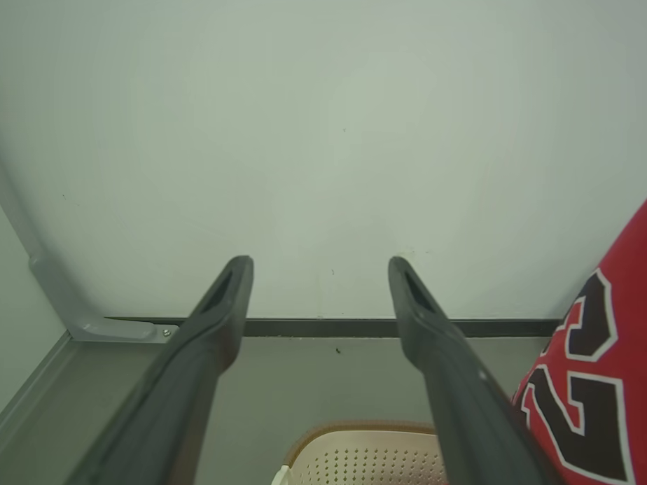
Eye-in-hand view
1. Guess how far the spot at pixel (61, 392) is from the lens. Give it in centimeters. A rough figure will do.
58
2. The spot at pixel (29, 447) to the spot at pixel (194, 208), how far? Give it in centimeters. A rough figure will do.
47
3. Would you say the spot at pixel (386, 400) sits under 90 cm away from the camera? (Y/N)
Y
